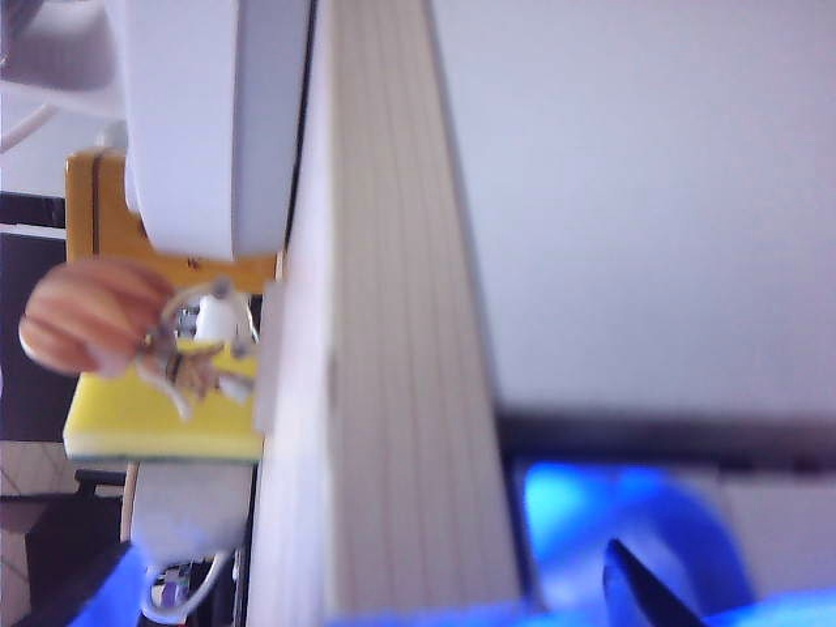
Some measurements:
Q1. Is the small orange-haired figurine at pixel (99, 316) less than 41 cm from the gripper's fingertips?
1. Yes
2. No
A1. 1

